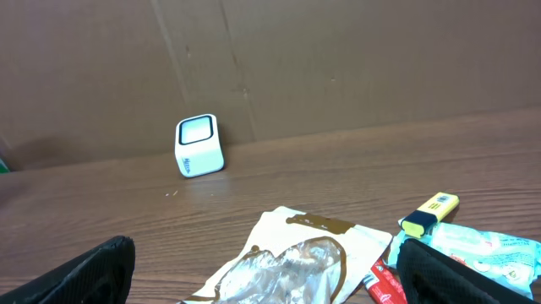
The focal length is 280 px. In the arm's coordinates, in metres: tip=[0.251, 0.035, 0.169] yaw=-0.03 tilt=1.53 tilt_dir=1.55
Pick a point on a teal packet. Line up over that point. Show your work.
Teal packet: pixel (502, 256)
Going straight down, the gripper lands: below the picture
Error right in the picture ≈ 0.177 m
Error up in the picture ≈ 0.102 m
Picture right, in the arm's axes = (cos(yaw), sin(yaw)) = (cos(-0.03), sin(-0.03)) = (1.000, -0.030)
Picture up, in the arm's axes = (-sin(yaw), cos(yaw)) = (0.030, 1.000)
Move = error right × picture right + error up × picture up = 0.177 × (1.000, -0.030) + 0.102 × (0.030, 1.000) = (0.180, 0.097) m
Goal = tip + move = (0.251, 0.035) + (0.180, 0.097) = (0.431, 0.132) m
Distance to move = √(0.180² + 0.097²) = 0.204 m
Lined up before the move (within 0.02 m)? 0.204 ≥ 0.02, so no
